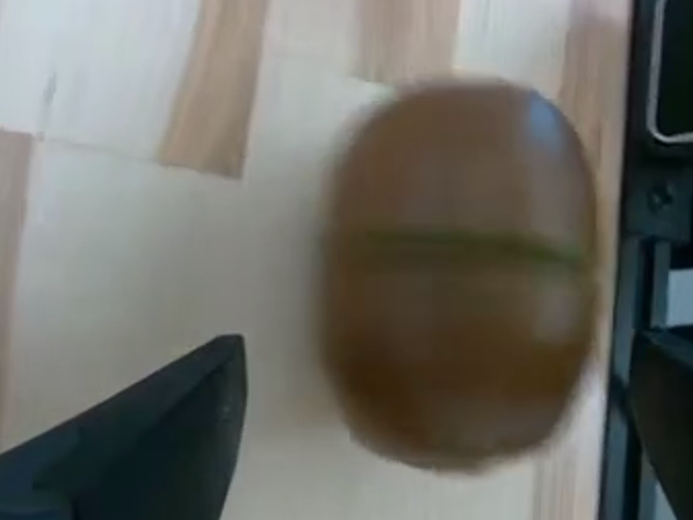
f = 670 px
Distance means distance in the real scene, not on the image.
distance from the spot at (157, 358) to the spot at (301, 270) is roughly 1.2 in
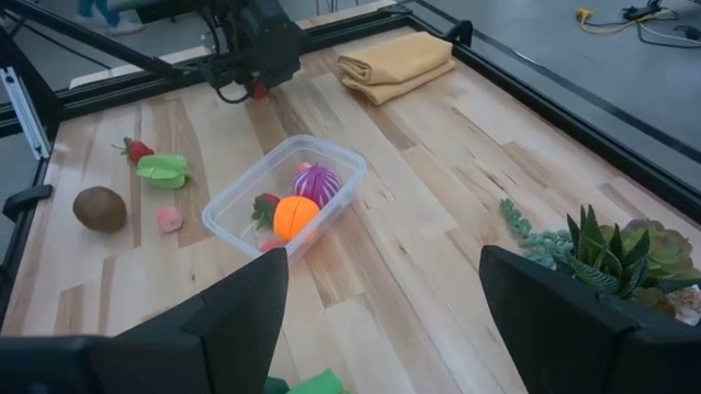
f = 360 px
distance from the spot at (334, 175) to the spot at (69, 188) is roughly 15.7 in
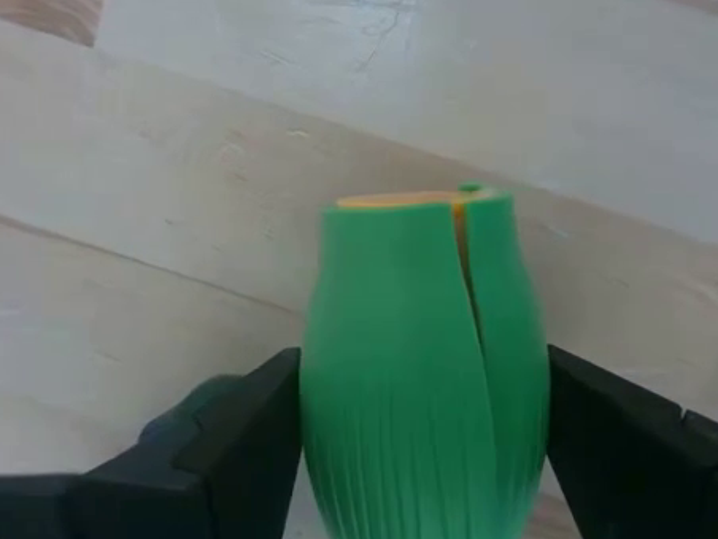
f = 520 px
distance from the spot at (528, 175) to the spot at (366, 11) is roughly 1.9 in
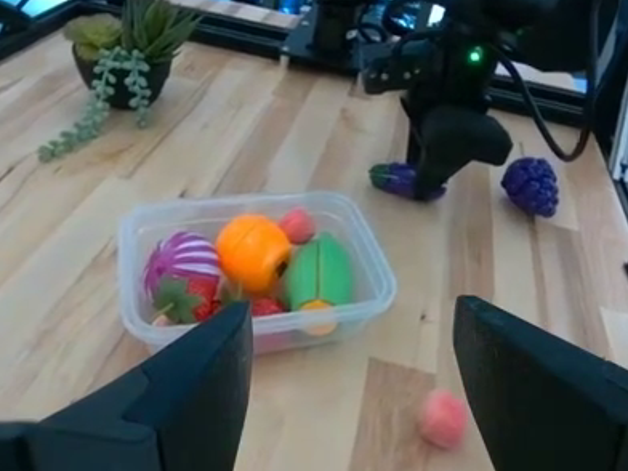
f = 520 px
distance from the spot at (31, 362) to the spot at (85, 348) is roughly 1.3 in
